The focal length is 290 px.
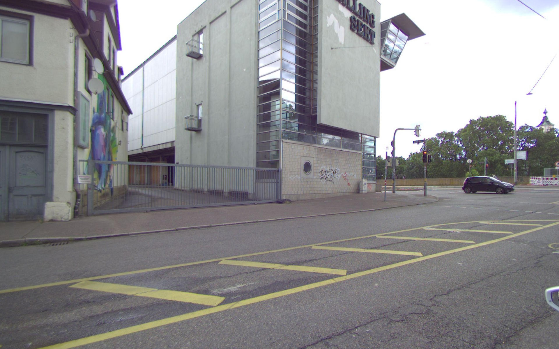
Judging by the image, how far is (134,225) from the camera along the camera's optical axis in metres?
8.87

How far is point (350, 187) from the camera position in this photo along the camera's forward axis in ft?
76.0

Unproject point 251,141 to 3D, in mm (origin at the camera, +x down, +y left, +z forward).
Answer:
(-2247, 2024, 19100)

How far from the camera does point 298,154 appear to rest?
18778 mm

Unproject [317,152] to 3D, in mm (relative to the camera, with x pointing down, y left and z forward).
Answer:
(-1634, -2511, 20157)

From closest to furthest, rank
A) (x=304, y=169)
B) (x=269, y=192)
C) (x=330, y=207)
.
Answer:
(x=330, y=207), (x=269, y=192), (x=304, y=169)

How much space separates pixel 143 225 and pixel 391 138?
916 inches

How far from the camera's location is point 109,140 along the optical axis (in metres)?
16.9

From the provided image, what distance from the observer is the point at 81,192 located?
1092 cm

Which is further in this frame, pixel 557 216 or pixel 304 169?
pixel 304 169

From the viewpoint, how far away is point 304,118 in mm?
20311

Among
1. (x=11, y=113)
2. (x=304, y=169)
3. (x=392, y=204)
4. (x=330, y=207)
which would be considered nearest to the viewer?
(x=11, y=113)

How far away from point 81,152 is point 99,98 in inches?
167

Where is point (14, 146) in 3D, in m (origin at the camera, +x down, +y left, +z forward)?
(-0.91, 8.46, 9.08)

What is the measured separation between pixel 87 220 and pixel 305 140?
13.4 m

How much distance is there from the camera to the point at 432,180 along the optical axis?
47246 mm

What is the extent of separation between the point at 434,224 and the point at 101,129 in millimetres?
15578

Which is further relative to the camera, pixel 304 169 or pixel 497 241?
pixel 304 169

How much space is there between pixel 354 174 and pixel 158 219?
17.3 m

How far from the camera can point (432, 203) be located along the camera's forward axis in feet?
49.0

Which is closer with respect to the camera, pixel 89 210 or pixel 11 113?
pixel 11 113

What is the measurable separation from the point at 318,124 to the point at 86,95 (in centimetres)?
1374

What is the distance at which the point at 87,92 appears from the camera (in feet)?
40.1
